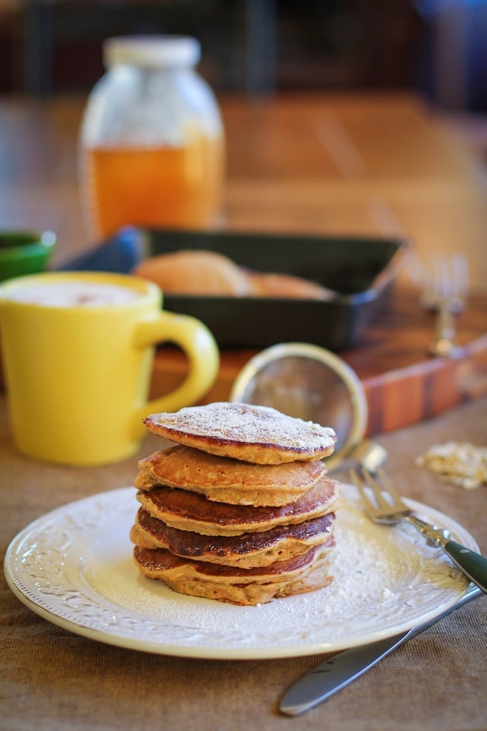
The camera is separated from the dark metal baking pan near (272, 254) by 111.9 cm.
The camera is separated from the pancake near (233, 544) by 65.5 cm.
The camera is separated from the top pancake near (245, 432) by 66.3 cm.
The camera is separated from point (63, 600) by 64.4 cm.
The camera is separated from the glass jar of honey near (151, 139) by 123.2 cm.
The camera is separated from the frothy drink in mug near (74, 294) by 89.4 cm.
